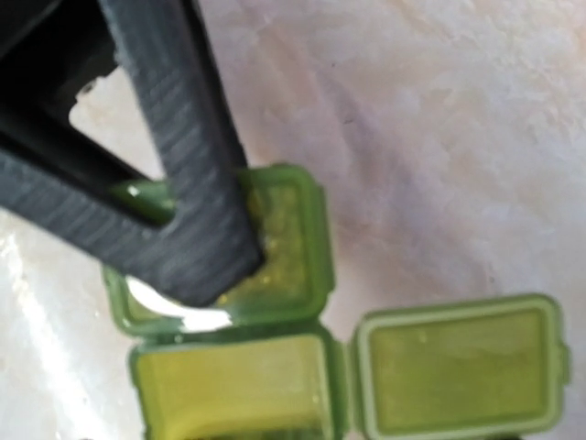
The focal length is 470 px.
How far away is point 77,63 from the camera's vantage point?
0.305 feet

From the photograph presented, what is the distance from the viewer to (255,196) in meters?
0.079

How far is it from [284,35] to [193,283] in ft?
0.714

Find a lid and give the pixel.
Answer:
[458, 368]

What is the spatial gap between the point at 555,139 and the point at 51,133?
25.2cm

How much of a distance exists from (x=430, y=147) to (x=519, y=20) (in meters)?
0.121

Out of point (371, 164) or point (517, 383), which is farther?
point (371, 164)

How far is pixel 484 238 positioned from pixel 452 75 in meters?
0.097

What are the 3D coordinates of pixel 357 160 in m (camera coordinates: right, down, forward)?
(0.035, -0.030, 0.234)

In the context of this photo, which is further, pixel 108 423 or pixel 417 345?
pixel 108 423

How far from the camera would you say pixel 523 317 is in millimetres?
82

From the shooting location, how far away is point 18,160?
0.224 feet

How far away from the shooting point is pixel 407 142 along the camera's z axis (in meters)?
0.238

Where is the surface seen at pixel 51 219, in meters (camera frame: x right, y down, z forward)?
(-0.038, 0.000, 0.070)

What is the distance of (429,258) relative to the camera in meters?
0.219

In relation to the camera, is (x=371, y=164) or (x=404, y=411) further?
(x=371, y=164)

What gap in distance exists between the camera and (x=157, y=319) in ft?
0.268

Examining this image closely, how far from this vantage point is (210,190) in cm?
7.1
